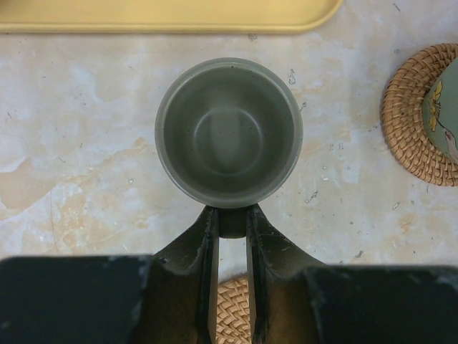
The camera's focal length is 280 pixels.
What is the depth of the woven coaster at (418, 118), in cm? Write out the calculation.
Real size ≈ 8.7 cm
Edges: (419, 51), (419, 178)
Apparent size = 178 - 51 = 127 px
Distance = focal length * real size / apparent size = 280 * 8.7 / 127 = 19.2 cm
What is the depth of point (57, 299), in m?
0.032
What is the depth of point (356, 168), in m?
0.194
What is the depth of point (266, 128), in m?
0.145
